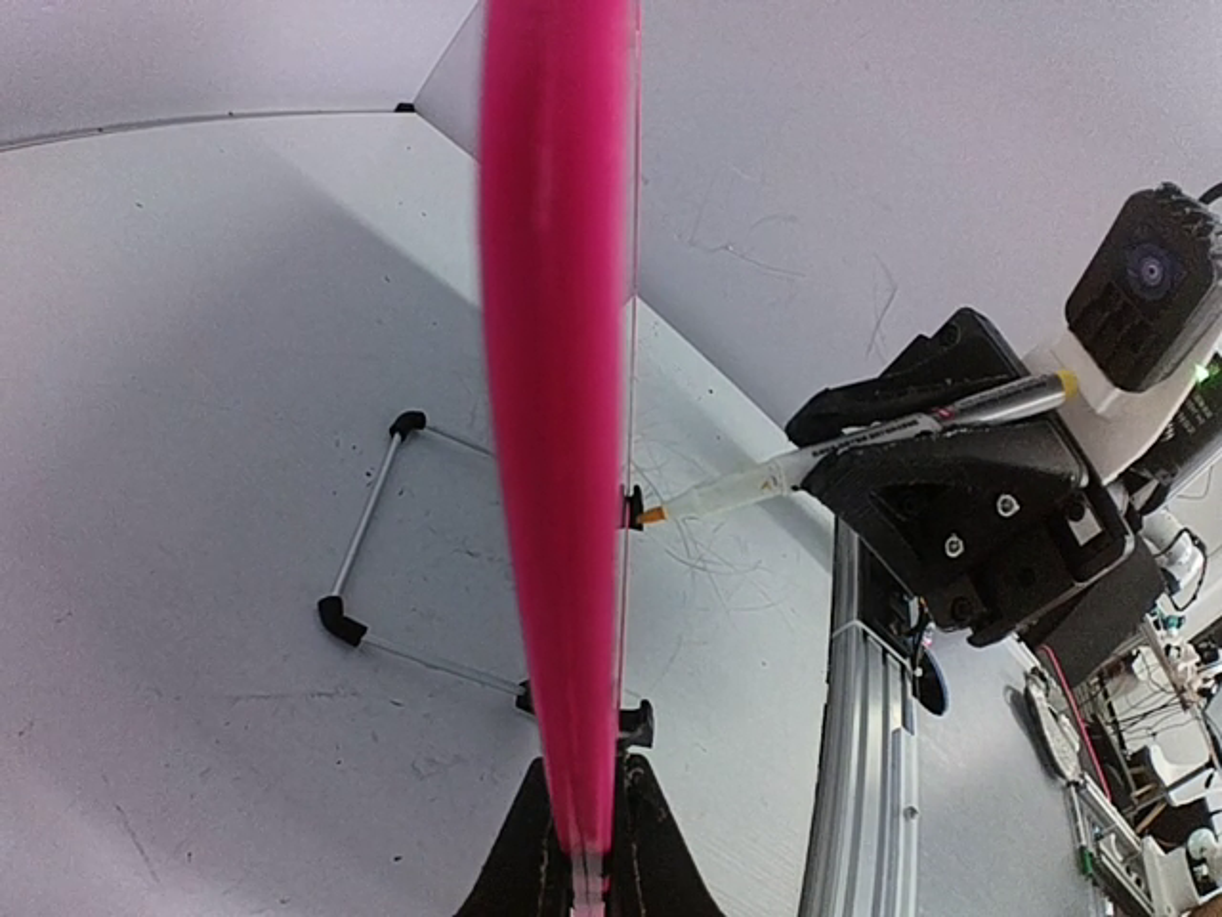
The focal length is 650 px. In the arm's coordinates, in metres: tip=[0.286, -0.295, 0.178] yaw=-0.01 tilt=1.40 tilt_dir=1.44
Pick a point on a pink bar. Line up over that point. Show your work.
Pink bar: at (554, 113)
Where the gripper would land: (322, 905)
Error right in the picture: about -0.055 m (measured parallel to the ground, though from here the point appears right of the landing spot)
Error up in the picture: about -0.009 m (measured parallel to the ground, though from here the point appears above the landing spot)
Picture right, in the arm's axes = (cos(yaw), sin(yaw)) = (cos(-0.01), sin(-0.01)) = (1.000, -0.010)
Picture up, in the arm's axes = (-sin(yaw), cos(yaw)) = (0.010, 1.000)
Move = error right * picture right + error up * picture up = -0.055 * (1.000, -0.010) + (-0.009) * (0.010, 1.000) = (-0.055, -0.008) m
Goal = tip + move = (0.286, -0.295) + (-0.055, -0.008) = (0.231, -0.303) m
Length of the move = sqrt((-0.055)^2 + (-0.008)^2) = 0.056 m
Lined up to begin with (within 0.02 m)? 0.056 >= 0.02, so no
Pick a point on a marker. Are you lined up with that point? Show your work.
Marker: at (1028, 396)
Where the gripper would land: (322, 905)
Error right in the picture: about 0.091 m
Error up in the picture: about 0.090 m
Picture right, in the arm's axes = (cos(yaw), sin(yaw)) = (cos(-0.01), sin(-0.01)) = (1.000, -0.010)
Picture up, in the arm's axes = (-sin(yaw), cos(yaw)) = (0.010, 1.000)
Move = error right * picture right + error up * picture up = 0.091 * (1.000, -0.010) + 0.090 * (0.010, 1.000) = (0.092, 0.089) m
Goal = tip + move = (0.286, -0.295) + (0.092, 0.089) = (0.378, -0.206) m
Length of the move = sqrt(0.092^2 + 0.089^2) = 0.128 m
Lined up (within 0.02 m)? 0.128 >= 0.02, so no
